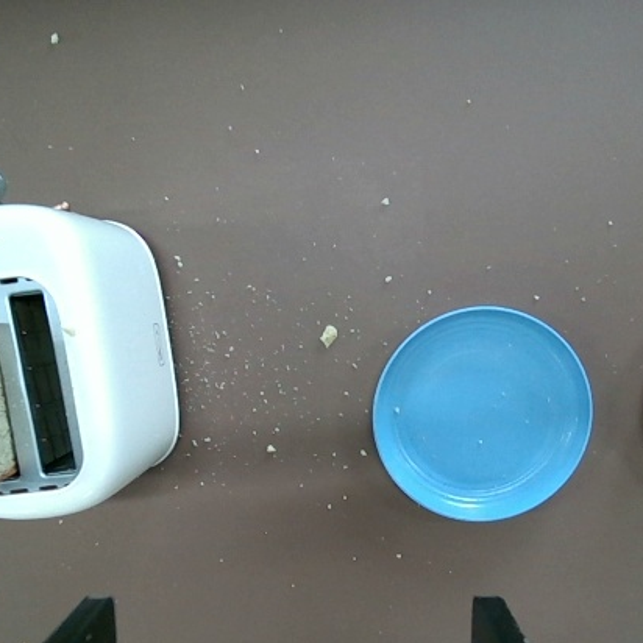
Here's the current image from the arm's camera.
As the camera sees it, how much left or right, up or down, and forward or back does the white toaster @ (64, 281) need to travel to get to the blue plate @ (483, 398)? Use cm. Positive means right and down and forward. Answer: [+31.9, +8.3, +15.6]
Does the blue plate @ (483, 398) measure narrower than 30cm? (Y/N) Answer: Y
